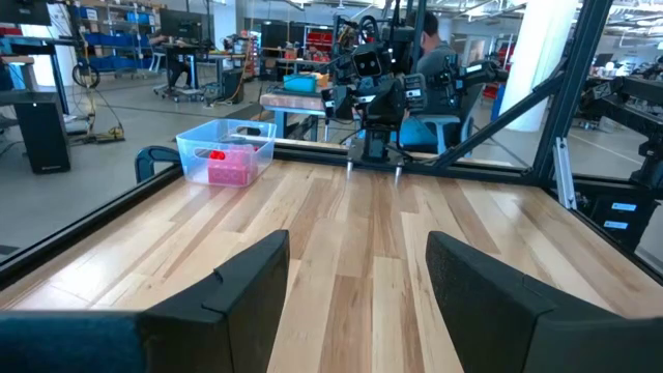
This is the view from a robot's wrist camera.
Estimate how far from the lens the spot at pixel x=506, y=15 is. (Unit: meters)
3.73 m
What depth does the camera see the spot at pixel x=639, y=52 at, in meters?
3.71 m
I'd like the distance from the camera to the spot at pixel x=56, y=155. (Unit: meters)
2.76 m
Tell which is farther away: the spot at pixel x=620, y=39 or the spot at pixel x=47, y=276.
The spot at pixel x=620, y=39
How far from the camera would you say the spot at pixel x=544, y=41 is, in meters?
3.55 m
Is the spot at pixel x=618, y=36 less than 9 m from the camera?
Yes
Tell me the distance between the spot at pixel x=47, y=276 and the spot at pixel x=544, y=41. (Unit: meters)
4.42 m
